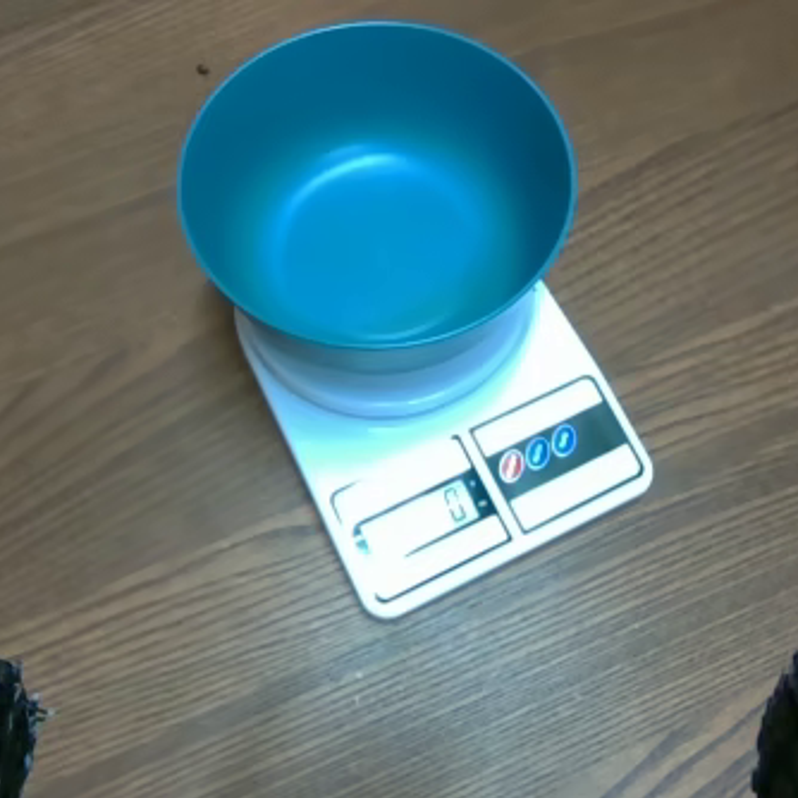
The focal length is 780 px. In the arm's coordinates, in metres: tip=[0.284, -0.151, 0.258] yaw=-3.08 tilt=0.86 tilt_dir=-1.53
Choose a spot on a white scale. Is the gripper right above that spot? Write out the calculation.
White scale: at (467, 455)
Going straight down, the gripper lands at: (394, 745)
Offset right in the image ≈ 0.033 m
Offset up in the image ≈ 0.127 m
Image right, in the arm's axes = (cos(yaw), sin(yaw)) = (cos(-3.08), sin(-3.08)) = (-0.998, -0.062)
Image up, in the arm's axes = (-sin(yaw), cos(yaw)) = (0.062, -0.998)
Move = offset right × image right + offset up × image up = 0.033 × (-0.998, -0.062) + 0.127 × (0.062, -0.998) = (-0.025, -0.129) m
New position = tip + move = (0.284, -0.151) + (-0.025, -0.129) = (0.259, -0.280) m
Length of the move = √((-0.025)² + (-0.129)²) = 0.131 m
Lined up (within 0.02 m)? 0.131 ≥ 0.02, so no
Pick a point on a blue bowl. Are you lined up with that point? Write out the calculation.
Blue bowl: at (376, 170)
Going straight down, the gripper lands at: (394, 745)
Offset right in the image ≈ -0.013 m
Offset up in the image ≈ 0.272 m
Image right, in the arm's axes = (cos(yaw), sin(yaw)) = (cos(-3.08), sin(-3.08)) = (-0.998, -0.062)
Image up, in the arm's axes = (-sin(yaw), cos(yaw)) = (0.062, -0.998)
Move = offset right × image right + offset up × image up = -0.013 × (-0.998, -0.062) + 0.272 × (0.062, -0.998) = (0.030, -0.271) m
New position = tip + move = (0.284, -0.151) + (0.030, -0.271) = (0.314, -0.422) m
Length of the move = √(0.030² + (-0.271)²) = 0.273 m
Lined up (within 0.02 m)? 0.273 ≥ 0.02, so no
